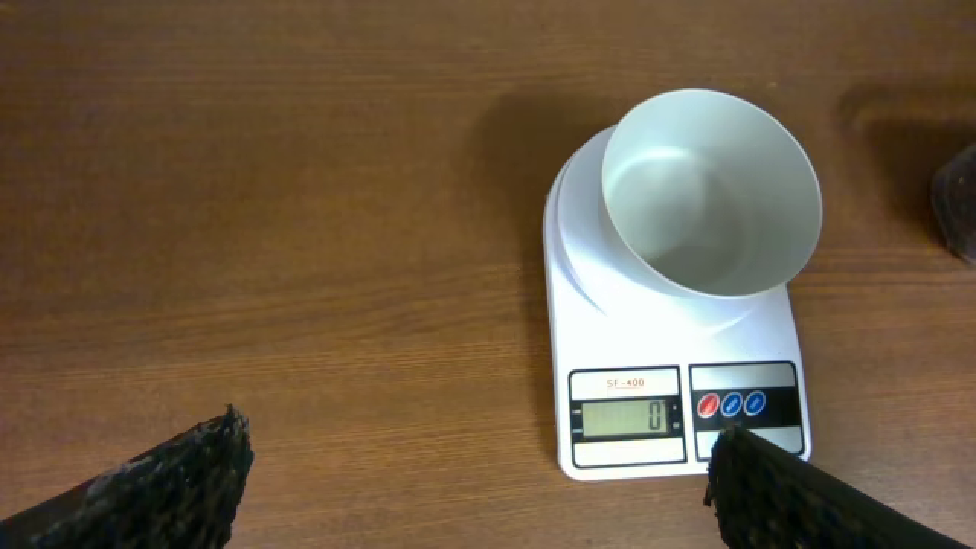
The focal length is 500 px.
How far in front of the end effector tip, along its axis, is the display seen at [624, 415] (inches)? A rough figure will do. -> 6 in.
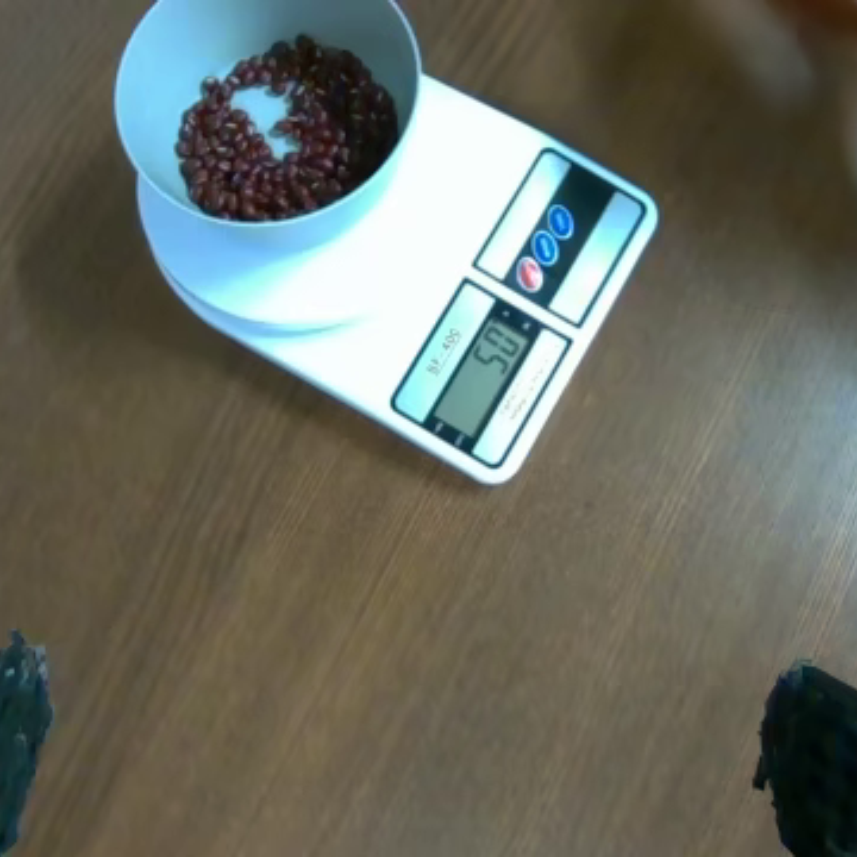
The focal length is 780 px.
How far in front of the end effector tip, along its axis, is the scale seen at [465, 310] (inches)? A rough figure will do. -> 10 in.
